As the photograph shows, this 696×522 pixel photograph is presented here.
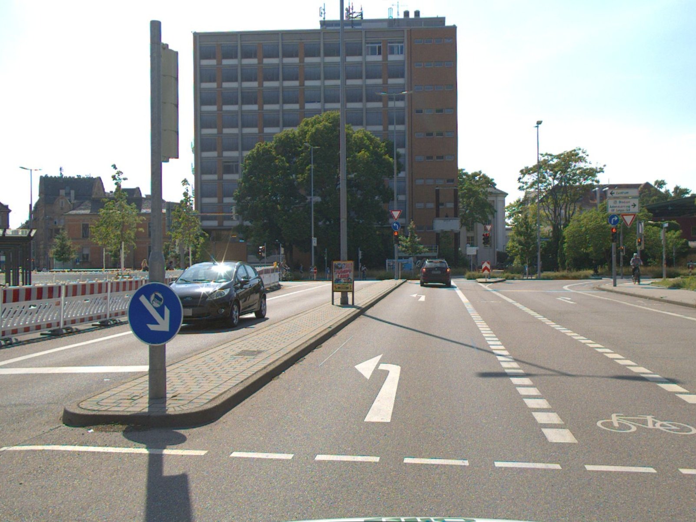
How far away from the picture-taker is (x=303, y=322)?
15.1m

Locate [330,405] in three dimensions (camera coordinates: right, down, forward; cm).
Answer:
(-18, 144, 737)

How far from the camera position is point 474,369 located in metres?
9.70

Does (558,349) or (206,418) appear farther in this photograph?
(558,349)

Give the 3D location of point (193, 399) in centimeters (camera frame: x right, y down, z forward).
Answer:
(-152, 130, 702)

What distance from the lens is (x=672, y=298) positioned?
87.0 ft

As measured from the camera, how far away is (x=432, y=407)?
283 inches

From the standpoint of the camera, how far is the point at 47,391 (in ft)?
28.4

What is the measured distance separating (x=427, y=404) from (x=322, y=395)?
123 centimetres

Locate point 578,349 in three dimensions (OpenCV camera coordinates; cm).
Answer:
(399, 146, 1202)

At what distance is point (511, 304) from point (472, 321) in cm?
707

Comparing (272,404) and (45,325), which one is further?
(45,325)

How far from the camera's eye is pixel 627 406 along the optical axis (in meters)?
7.31

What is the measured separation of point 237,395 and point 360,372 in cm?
268

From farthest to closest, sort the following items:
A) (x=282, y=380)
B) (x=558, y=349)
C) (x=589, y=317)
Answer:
(x=589, y=317) > (x=558, y=349) > (x=282, y=380)

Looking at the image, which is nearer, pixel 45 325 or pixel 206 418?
pixel 206 418

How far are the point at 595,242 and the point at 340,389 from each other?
70715 millimetres

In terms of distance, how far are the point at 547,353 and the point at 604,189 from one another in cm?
2962

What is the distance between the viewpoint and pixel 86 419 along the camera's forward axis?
6.46 m

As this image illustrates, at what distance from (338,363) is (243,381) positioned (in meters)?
2.47

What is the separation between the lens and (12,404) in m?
7.95

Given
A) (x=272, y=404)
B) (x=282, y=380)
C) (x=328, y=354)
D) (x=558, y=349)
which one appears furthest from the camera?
(x=558, y=349)

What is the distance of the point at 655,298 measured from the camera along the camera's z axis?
28149mm
